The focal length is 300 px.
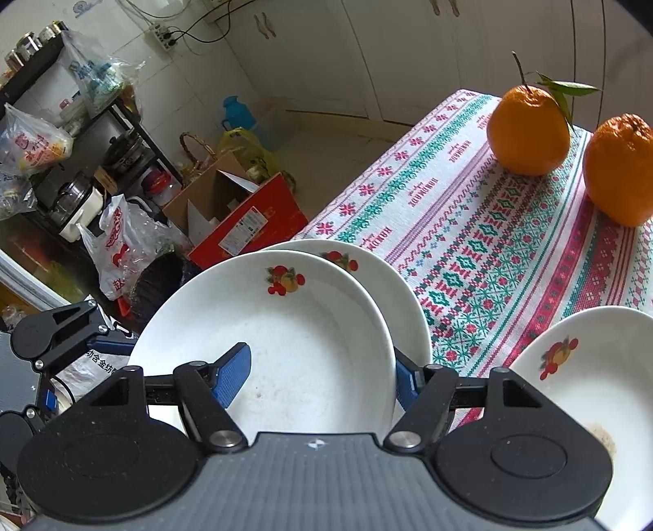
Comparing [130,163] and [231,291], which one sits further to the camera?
[130,163]

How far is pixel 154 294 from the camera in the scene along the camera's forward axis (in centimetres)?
90.2

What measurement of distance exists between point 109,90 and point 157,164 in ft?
1.794

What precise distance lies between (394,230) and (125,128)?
4.840 feet

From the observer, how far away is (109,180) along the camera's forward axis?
3.375 ft

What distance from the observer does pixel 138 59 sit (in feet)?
3.211

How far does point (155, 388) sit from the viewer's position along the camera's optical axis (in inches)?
3.25

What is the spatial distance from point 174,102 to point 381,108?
100.7 centimetres

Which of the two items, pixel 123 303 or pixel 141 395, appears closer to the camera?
pixel 141 395

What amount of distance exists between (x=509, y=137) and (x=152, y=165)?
1.470 m

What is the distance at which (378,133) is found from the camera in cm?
119.7

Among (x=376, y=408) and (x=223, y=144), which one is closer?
(x=376, y=408)

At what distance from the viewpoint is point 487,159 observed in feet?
0.782

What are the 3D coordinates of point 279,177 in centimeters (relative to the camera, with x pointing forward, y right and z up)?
(70.8, -8.9, 25.1)

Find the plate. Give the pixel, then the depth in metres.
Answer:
(310, 326), 0.167 metres

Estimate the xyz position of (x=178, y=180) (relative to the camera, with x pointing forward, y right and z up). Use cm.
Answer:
(116.9, -59.5, 43.1)

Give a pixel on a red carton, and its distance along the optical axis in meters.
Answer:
[245, 217], 0.716 meters

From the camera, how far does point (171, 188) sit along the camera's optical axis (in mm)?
1193

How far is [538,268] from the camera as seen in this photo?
0.172 m
